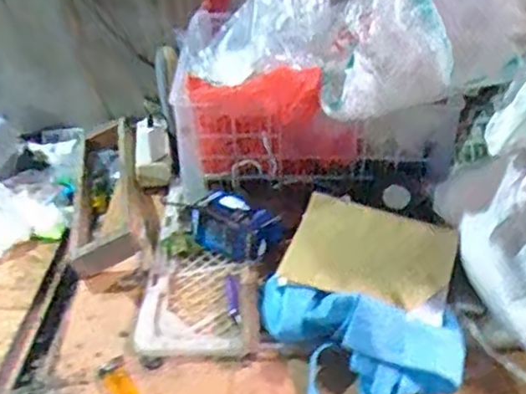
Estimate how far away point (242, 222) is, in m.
0.84
